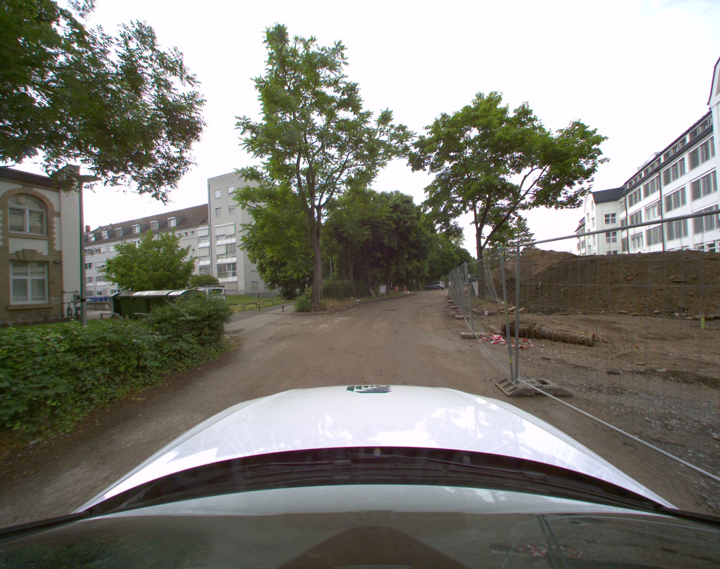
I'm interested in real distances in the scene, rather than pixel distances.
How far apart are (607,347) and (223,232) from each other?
4831cm

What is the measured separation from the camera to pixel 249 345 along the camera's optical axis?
696 cm

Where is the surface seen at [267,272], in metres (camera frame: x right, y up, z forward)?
(-10.28, 1.13, 28.45)

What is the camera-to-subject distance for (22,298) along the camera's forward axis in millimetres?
14246

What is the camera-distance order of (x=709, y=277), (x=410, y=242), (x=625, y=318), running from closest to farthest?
(x=625, y=318)
(x=709, y=277)
(x=410, y=242)

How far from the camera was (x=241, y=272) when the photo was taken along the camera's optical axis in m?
42.5

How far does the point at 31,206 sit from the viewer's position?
1448 centimetres

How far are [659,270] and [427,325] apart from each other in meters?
9.16

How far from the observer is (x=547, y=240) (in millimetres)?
3210

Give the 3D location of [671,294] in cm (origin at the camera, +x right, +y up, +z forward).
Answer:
(1042, -38, 917)

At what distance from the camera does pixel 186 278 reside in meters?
31.4

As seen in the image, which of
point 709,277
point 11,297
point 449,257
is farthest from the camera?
point 449,257

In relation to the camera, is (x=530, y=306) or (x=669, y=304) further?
(x=530, y=306)

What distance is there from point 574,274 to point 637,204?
55.4 m

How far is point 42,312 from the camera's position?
14.4 m

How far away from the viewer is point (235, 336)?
8.43m

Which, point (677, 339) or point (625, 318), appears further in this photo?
point (625, 318)

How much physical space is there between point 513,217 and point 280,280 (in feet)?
74.9

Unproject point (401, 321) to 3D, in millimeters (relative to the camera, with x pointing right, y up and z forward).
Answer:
(1439, -1503, 10705)

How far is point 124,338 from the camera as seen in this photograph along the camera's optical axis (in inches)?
151

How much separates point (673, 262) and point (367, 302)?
15.1 meters

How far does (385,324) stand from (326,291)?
8176 mm
